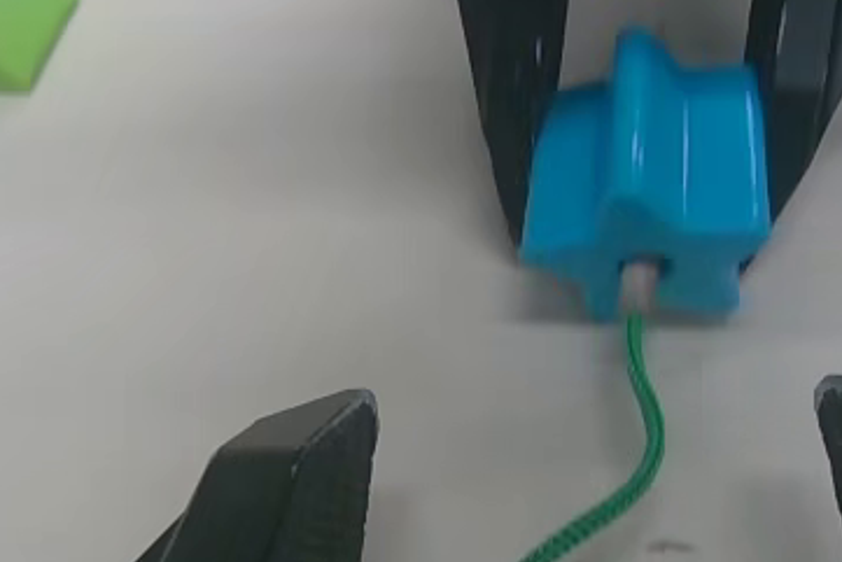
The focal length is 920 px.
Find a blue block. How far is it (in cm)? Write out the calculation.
Location: (647, 169)
Edges: (533, 163), (766, 195)
Span in the image = √((766 − 533)² + (195 − 163)²) = 235 px
Physical span ≈ 3.2 cm
Depth = focal length × physical span ÷ span in the image = 920 × 3.2 ÷ 235 = 12.5 cm
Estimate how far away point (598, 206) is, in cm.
11.7
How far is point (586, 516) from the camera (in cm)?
11.7
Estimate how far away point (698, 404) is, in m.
0.127
